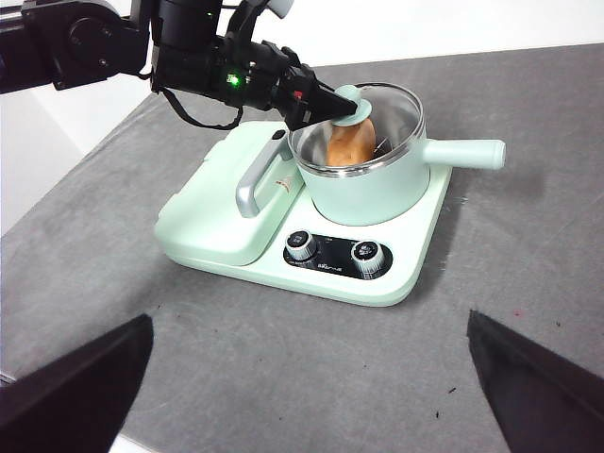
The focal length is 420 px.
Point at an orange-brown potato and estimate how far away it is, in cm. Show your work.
Pixel: (351, 145)
Edge pixels: (327, 147), (374, 138)
Span in pixels = sqrt((374 - 327)**2 + (147 - 138)**2) = 48 px
True span ~ 5.6 cm
Distance = focal length * true span / span in pixels = 420 * 5.6 / 48 = 49.0 cm
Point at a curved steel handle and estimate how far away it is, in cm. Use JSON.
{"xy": [277, 145], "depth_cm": 55.7}
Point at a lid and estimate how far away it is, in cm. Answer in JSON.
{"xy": [202, 226], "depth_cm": 54.5}
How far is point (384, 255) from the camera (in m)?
0.467
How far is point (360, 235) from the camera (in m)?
0.500
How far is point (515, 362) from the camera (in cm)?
9.6
